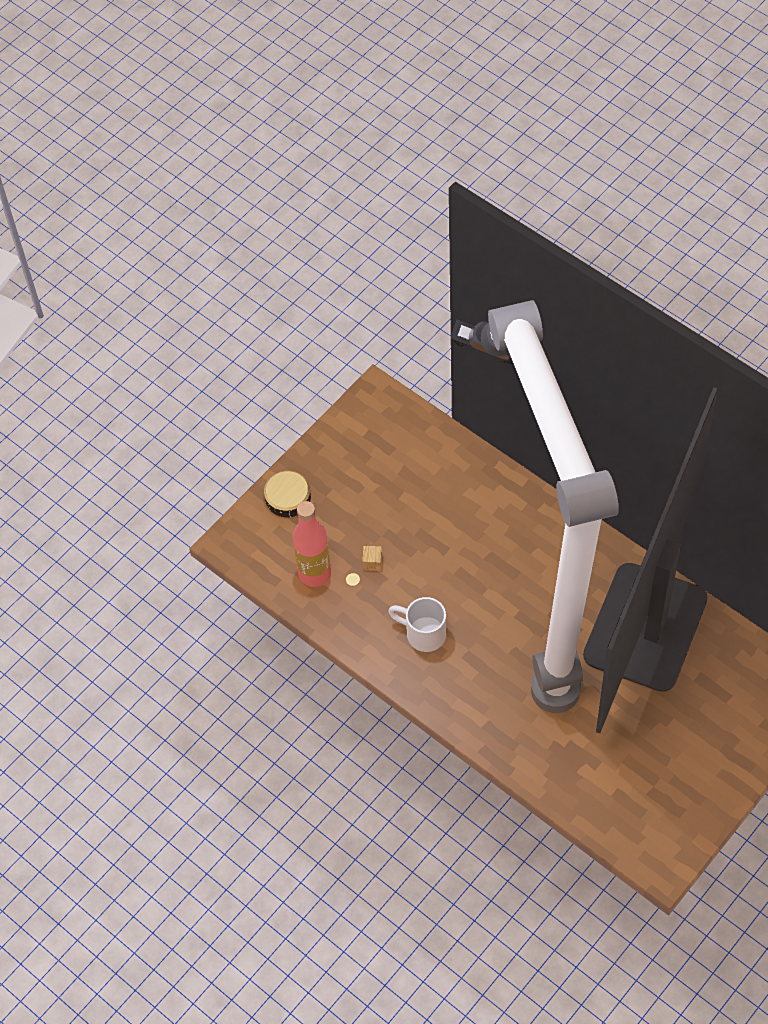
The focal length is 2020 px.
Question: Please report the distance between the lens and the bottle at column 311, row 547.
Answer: 3.54 m from the camera.

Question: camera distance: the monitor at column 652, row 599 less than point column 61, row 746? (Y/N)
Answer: Y.

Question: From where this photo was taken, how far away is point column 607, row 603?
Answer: It's 3.61 m away.

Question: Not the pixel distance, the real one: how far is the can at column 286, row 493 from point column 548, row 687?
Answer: The distance is about 0.63 m.

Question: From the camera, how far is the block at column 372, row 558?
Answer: Roughly 3.65 m from the viewpoint.

